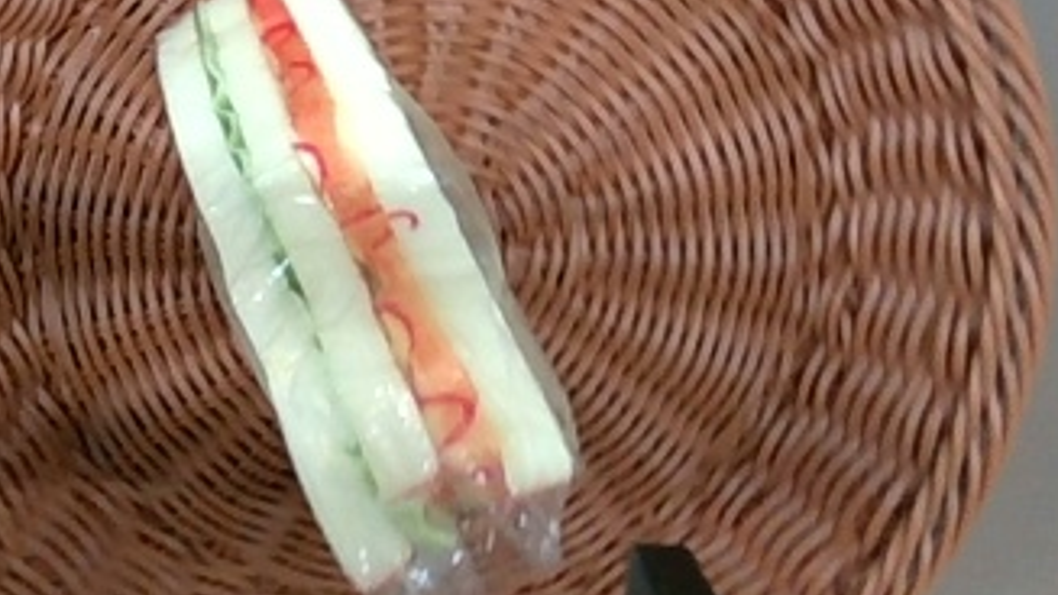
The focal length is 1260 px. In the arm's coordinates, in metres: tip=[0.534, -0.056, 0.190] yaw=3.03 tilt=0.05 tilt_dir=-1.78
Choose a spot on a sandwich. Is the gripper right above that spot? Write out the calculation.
Sandwich: at (354, 299)
Going straight down, the gripper lands at: (290, 391)
Offset right in the image ≈ 0.012 m
Offset up in the image ≈ 0.016 m
Image right, in the arm's axes = (cos(yaw), sin(yaw)) = (cos(3.03), sin(3.03)) = (-0.994, 0.111)
Image up, in the arm's axes = (-sin(yaw), cos(yaw)) = (-0.111, -0.994)
Move = offset right * image right + offset up * image up = 0.012 * (-0.994, 0.111) + 0.016 * (-0.111, -0.994) = (-0.014, -0.015) m
New position = tip + move = (0.534, -0.056) + (-0.014, -0.015) = (0.520, -0.071) m
Length of the move = sqrt((-0.014)^2 + (-0.015)^2) = 0.021 m
Lined up (within 0.02 m)? 0.021 >= 0.02, so no
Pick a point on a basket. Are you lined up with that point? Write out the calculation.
Basket: at (706, 179)
Going straight down, the gripper lands at: (290, 391)
Offset right in the image ≈ 0.107 m
Offset up in the image ≈ 0.027 m
Image right, in the arm's axes = (cos(yaw), sin(yaw)) = (cos(3.03), sin(3.03)) = (-0.994, 0.111)
Image up, in the arm's axes = (-sin(yaw), cos(yaw)) = (-0.111, -0.994)
Move = offset right * image right + offset up * image up = 0.107 * (-0.994, 0.111) + 0.027 * (-0.111, -0.994) = (-0.109, -0.015) m
New position = tip + move = (0.534, -0.056) + (-0.109, -0.015) = (0.425, -0.071) m
Length of the move = sqrt((-0.109)^2 + (-0.015)^2) = 0.110 m
Lined up (within 0.02 m)? 0.110 >= 0.02, so no
